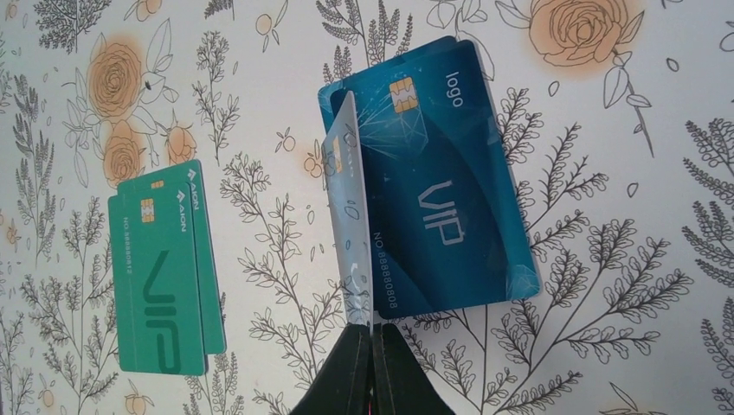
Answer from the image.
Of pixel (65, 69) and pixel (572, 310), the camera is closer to pixel (572, 310).
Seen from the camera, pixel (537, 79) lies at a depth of 11.5 centimetres.
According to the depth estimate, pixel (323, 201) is 14.2 centimetres from the camera.
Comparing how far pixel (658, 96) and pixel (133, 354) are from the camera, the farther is pixel (133, 354).
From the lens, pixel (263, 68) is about 15.2 centimetres away.
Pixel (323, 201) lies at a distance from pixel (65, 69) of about 17.3 centimetres.
